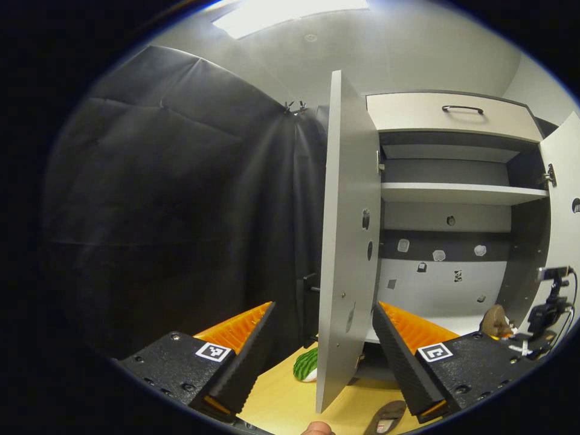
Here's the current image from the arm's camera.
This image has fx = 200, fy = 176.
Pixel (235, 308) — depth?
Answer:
About 553 millimeters
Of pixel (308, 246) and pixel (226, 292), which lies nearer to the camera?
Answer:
Pixel (226, 292)
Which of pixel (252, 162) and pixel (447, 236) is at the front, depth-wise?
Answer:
Pixel (447, 236)
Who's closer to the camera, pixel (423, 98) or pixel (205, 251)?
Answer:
Pixel (423, 98)
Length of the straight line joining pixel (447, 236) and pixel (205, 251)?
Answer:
About 743 millimeters
